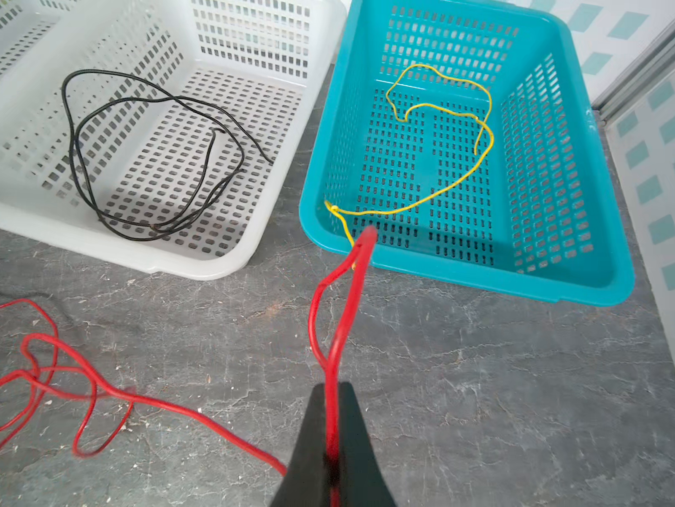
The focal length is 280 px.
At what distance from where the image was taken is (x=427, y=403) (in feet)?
0.914

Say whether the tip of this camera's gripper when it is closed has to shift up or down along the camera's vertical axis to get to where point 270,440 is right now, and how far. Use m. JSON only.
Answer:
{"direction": "down", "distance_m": 0.107}

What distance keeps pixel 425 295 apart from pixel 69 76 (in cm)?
43.1

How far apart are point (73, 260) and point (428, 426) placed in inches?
15.77

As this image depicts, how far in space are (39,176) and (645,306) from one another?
66.5 centimetres

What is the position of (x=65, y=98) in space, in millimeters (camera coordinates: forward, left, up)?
(282, 279, 148)

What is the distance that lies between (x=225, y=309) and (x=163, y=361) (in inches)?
2.77

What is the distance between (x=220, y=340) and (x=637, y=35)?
67.7 cm

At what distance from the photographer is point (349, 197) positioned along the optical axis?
0.350 metres

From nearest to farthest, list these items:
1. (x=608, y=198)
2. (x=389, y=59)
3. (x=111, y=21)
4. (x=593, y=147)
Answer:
1. (x=608, y=198)
2. (x=593, y=147)
3. (x=111, y=21)
4. (x=389, y=59)

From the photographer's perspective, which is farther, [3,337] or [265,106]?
[265,106]

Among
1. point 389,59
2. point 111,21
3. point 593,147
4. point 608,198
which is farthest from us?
point 389,59

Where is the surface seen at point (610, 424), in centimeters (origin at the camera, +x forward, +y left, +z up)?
(28.3, -26.5, -15.5)

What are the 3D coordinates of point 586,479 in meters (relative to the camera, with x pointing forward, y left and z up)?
(0.265, -0.225, -0.190)

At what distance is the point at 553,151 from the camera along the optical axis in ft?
1.030

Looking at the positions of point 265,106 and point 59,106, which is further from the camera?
point 265,106

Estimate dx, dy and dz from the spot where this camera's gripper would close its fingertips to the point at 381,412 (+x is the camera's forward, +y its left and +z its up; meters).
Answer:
(0.176, -0.042, -0.092)

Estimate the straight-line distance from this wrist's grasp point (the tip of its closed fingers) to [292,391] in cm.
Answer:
19.6

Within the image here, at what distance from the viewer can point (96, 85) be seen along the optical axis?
310 millimetres

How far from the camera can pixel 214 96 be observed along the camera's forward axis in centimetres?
39.9

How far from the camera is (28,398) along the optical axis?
0.255 meters

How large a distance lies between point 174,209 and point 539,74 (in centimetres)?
48.2

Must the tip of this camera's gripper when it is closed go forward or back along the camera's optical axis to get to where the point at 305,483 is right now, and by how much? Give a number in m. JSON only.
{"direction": "back", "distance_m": 0.037}

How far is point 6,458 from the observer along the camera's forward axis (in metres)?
0.239

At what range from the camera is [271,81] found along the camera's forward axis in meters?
0.418

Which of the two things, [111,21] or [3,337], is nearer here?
[3,337]

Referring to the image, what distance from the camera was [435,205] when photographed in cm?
35.7
